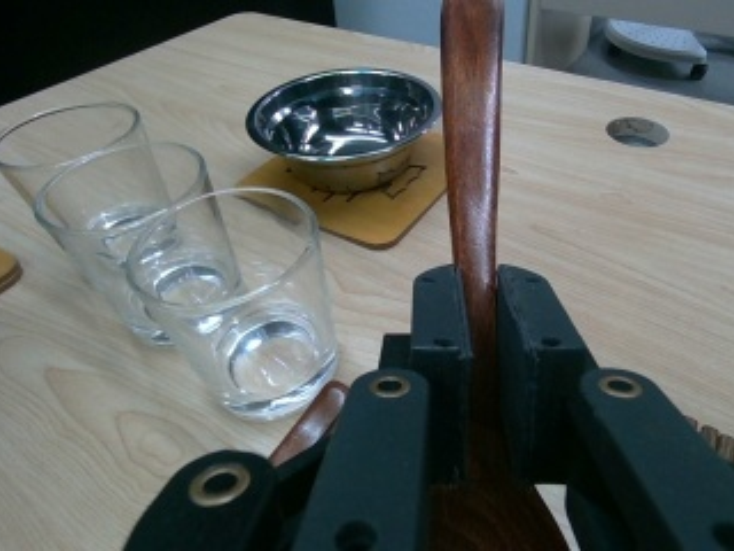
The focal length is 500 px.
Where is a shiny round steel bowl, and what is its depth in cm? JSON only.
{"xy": [342, 120], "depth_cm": 38.8}
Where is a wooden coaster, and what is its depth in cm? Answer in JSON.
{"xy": [370, 216], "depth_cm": 33.3}
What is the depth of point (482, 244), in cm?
9.9
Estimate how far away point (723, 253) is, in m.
0.303
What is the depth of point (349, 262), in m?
0.307
